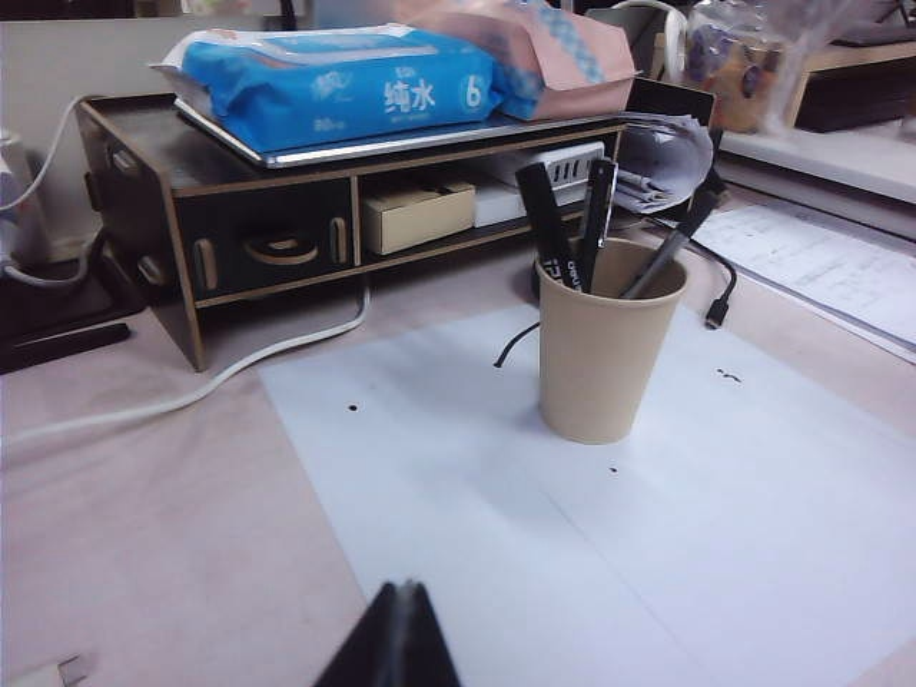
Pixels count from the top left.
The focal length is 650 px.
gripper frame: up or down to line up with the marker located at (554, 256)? Down.
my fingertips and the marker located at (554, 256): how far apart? About 24.4 cm.
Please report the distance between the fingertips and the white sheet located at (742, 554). About 24.3 cm.
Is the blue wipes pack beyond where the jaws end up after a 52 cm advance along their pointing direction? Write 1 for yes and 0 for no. 0
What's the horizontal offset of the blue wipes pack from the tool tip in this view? 9.0 cm left.
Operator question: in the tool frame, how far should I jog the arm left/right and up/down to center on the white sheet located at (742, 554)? 12.9 cm right; 14.4 cm down.
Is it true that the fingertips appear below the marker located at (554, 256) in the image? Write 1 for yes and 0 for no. 1.
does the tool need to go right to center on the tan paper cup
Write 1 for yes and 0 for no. 1
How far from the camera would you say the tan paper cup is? About 31.1 cm.
